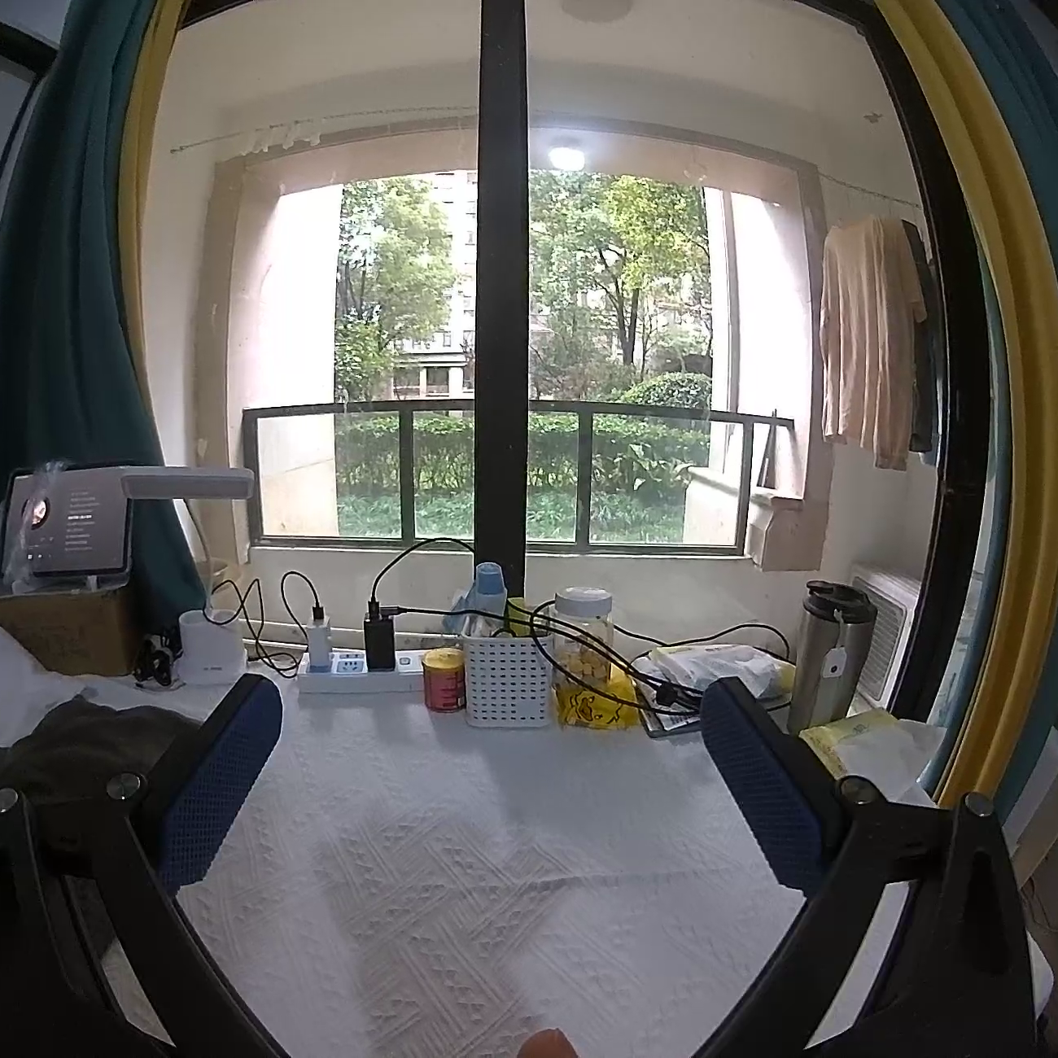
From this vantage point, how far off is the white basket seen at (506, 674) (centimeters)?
52.1 cm

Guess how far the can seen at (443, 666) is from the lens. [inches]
22.1 in

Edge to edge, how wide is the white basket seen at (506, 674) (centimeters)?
9.2 cm

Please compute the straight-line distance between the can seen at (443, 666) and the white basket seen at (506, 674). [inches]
3.2 in

